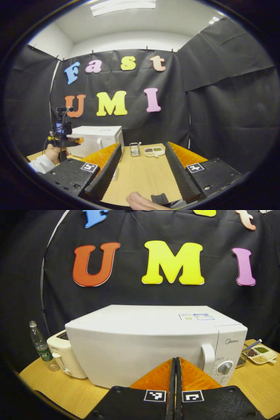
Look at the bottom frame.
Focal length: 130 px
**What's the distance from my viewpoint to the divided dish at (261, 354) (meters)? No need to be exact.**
0.32m

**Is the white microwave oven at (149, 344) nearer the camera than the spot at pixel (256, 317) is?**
Yes

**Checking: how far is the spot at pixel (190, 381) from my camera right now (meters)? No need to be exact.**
0.09m

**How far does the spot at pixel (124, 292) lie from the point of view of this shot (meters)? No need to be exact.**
0.64m

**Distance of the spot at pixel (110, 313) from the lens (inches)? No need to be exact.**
14in

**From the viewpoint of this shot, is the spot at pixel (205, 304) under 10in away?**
No

